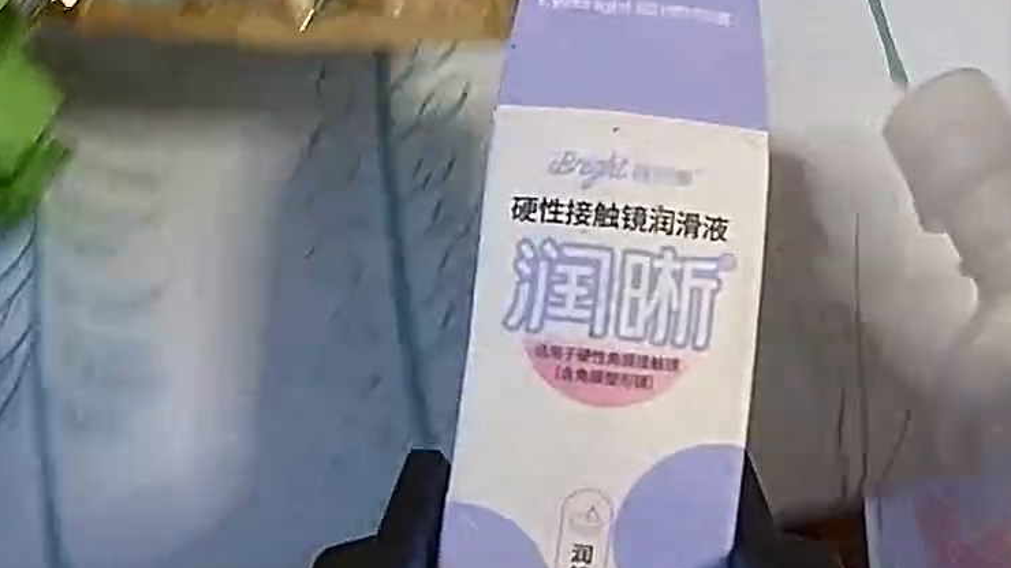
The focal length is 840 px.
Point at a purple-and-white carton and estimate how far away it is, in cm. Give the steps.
Location: (600, 458)
Opposite edges: (470, 345), (750, 380)
Size in the image = √((750 − 470)² + (380 − 345)²) = 282 px
Actual size ≈ 3.1 cm
Distance from the camera = focal length × actual size / size in the image = 840 × 3.1 / 282 = 9.2 cm
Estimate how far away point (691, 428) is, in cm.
9.0
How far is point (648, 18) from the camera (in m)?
0.10
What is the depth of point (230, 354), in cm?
15.2
